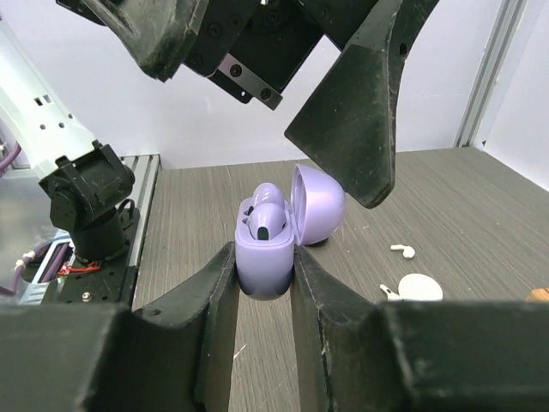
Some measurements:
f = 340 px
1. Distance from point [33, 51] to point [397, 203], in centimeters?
They're about 67.8 centimeters apart.
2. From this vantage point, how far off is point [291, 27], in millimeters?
Somewhere near 167 millimeters.
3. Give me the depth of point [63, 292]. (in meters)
The depth is 0.400 meters.
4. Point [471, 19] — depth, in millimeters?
The camera is 660 millimeters from point [471, 19].
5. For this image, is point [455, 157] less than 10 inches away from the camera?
No.
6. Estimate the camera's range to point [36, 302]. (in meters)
I'd say 0.394 meters.
